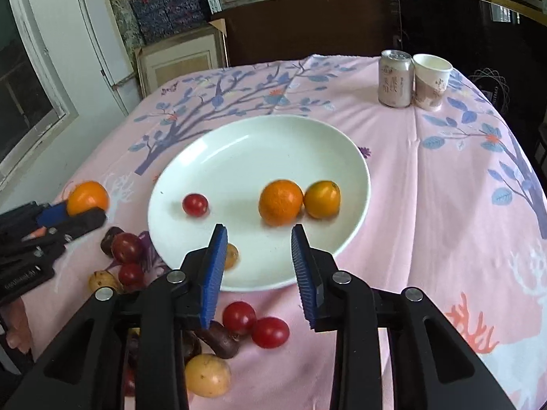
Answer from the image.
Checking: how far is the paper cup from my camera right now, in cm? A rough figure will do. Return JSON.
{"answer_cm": 30}

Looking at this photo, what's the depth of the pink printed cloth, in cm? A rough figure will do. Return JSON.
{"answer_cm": 21}

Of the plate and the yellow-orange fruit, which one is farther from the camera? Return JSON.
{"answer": "plate"}

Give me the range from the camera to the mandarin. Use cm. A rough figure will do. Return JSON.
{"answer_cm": 23}

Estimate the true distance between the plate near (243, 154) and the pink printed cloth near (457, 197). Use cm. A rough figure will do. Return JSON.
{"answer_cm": 29}

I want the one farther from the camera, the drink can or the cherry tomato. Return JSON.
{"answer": "drink can"}

